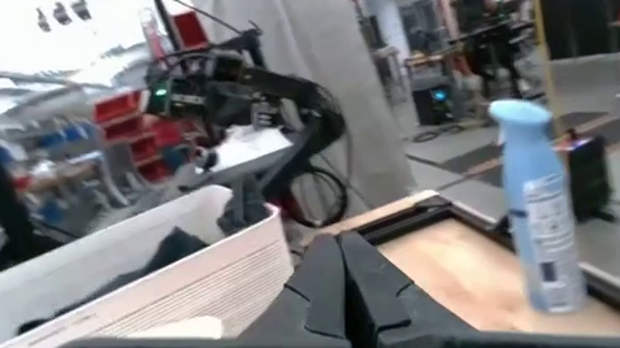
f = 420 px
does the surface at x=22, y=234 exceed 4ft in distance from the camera No
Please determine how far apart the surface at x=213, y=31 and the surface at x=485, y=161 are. 8.5ft
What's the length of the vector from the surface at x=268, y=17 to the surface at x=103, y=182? 9.4ft
